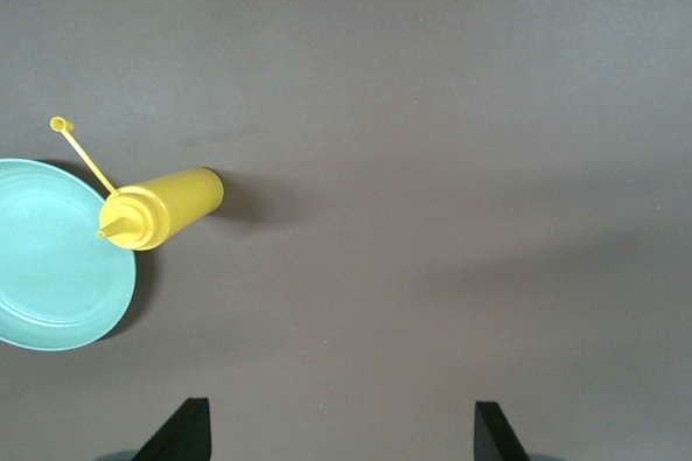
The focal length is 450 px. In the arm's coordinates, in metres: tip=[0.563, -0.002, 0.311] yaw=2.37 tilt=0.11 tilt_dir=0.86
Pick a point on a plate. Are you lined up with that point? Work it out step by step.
Plate: at (65, 280)
Spot straight below the gripper: (360, 236)
Error right in the image ~ -0.310 m
Error up in the image ~ -0.042 m
Image right, in the arm's axes = (cos(yaw), sin(yaw)) = (cos(2.37), sin(2.37)) = (-0.717, 0.697)
Image up, in the arm's axes = (-sin(yaw), cos(yaw)) = (-0.697, -0.717)
Move = error right * image right + error up * image up = -0.310 * (-0.717, 0.697) + (-0.042) * (-0.697, -0.717) = (0.252, -0.186) m
New position = tip + move = (0.563, -0.002) + (0.252, -0.186) = (0.815, -0.188) m
Distance to move = sqrt(0.252**2 + (-0.186)**2) = 0.313 m
Lined up (within 0.02 m)? 0.313 >= 0.02, so no
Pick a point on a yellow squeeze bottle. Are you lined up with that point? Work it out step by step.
Yellow squeeze bottle: at (141, 215)
Spot straight below the gripper: (360, 236)
Error right in the image ~ -0.148 m
Error up in the image ~ 0.049 m
Image right, in the arm's axes = (cos(yaw), sin(yaw)) = (cos(2.37), sin(2.37)) = (-0.717, 0.697)
Image up, in the arm's axes = (-sin(yaw), cos(yaw)) = (-0.697, -0.717)
Move = error right * image right + error up * image up = -0.148 * (-0.717, 0.697) + 0.049 * (-0.697, -0.717) = (0.072, -0.138) m
New position = tip + move = (0.563, -0.002) + (0.072, -0.138) = (0.635, -0.140) m
Distance to move = sqrt(0.072**2 + (-0.138)**2) = 0.156 m
Lined up (within 0.02 m)? 0.156 >= 0.02, so no
